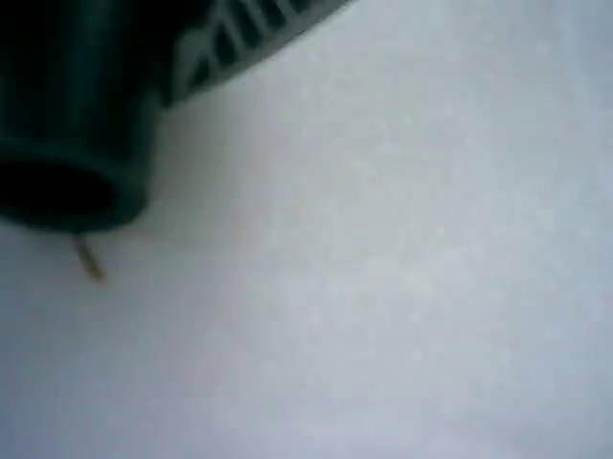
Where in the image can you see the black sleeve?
(67, 183)

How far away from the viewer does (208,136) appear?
0.381 ft

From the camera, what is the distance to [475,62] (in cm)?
11.1

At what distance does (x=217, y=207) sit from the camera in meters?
0.124

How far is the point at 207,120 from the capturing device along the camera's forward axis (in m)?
0.114
